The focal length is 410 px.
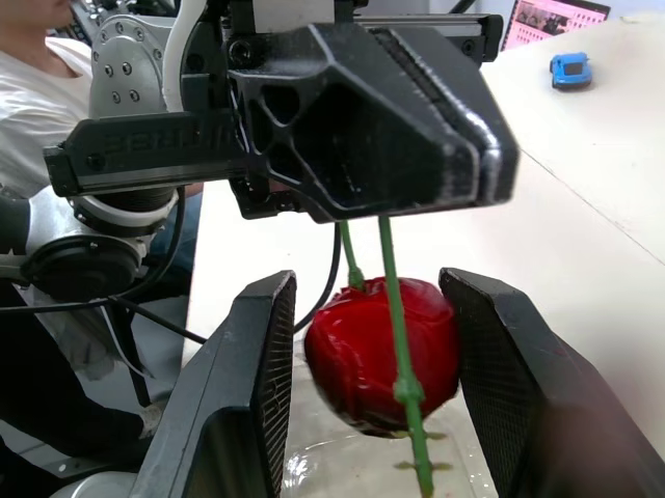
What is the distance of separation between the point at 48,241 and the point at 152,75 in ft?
0.443

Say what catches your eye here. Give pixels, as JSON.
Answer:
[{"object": "stem", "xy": [390, 267]}]

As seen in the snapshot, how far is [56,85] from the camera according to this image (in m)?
0.810

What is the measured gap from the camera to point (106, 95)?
185mm

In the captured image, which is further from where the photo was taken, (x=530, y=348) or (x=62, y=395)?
(x=62, y=395)

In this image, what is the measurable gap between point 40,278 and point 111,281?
39 millimetres

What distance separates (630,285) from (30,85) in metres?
1.002

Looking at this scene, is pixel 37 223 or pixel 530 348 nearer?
pixel 530 348

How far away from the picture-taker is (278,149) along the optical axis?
0.240 feet

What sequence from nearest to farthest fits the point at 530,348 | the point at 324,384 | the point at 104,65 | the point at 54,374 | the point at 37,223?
the point at 530,348 < the point at 324,384 < the point at 104,65 < the point at 37,223 < the point at 54,374

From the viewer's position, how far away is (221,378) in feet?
0.199

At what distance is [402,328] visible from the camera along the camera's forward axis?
0.071m

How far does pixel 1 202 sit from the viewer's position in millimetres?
250

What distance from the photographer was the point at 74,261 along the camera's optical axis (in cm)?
24.4

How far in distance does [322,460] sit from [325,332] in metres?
0.224

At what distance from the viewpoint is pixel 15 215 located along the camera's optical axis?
0.252 m

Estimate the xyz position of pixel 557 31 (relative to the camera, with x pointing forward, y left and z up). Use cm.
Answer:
(84.4, -46.2, 45.1)

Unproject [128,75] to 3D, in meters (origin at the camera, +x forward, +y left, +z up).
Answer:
(0.176, 0.090, 0.075)
